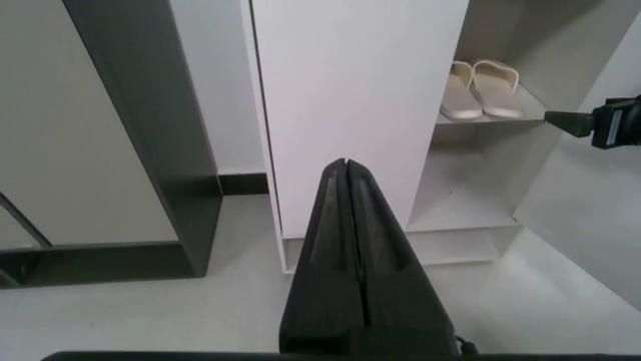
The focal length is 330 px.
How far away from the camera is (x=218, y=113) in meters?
0.778

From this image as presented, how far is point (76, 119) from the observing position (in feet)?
1.491

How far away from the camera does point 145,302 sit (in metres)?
0.700

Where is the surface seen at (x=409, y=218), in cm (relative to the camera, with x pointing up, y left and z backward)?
(-7.2, -18.8, -69.7)

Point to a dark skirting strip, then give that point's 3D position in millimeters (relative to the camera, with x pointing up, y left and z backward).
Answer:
(243,185), at (-2, 215, -917)

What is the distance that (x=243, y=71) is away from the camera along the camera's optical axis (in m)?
0.711

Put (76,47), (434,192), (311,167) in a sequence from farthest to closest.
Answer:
(434,192) > (311,167) > (76,47)

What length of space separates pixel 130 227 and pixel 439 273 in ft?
2.173

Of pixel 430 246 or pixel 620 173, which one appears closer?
pixel 620 173

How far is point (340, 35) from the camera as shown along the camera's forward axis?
410 millimetres

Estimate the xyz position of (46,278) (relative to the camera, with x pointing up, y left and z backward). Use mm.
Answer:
(-208, 607, -716)

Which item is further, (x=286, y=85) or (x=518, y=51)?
(x=518, y=51)

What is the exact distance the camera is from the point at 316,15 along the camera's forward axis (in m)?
0.392

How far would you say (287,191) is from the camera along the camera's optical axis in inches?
23.00

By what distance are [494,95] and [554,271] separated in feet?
1.521

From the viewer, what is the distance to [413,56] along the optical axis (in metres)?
0.436

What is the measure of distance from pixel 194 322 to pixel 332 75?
55.8cm

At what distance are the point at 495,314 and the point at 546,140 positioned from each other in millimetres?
375
